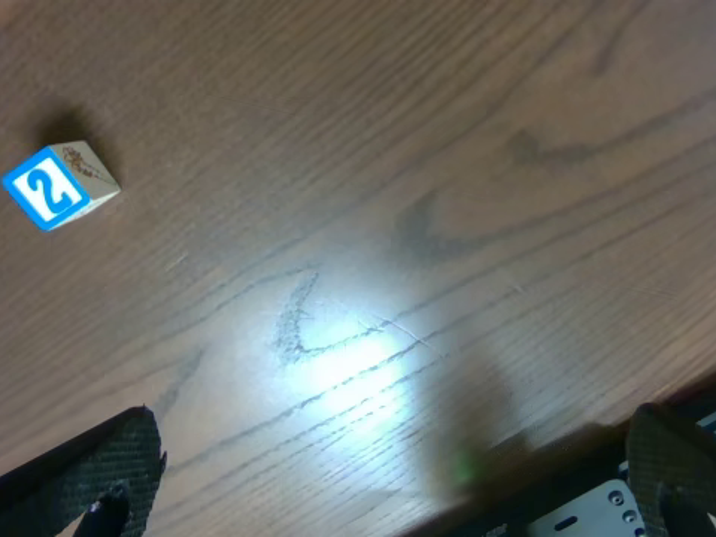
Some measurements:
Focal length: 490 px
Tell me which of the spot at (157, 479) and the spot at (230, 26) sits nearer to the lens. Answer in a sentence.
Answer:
The closer one is the spot at (157, 479).
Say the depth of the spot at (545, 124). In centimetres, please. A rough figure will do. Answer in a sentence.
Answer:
The spot at (545, 124) sits about 24 cm away.
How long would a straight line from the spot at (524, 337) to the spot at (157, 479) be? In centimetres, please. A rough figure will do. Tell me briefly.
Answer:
Close to 23 cm.
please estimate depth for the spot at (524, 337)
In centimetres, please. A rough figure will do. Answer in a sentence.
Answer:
I'd estimate 28 cm.
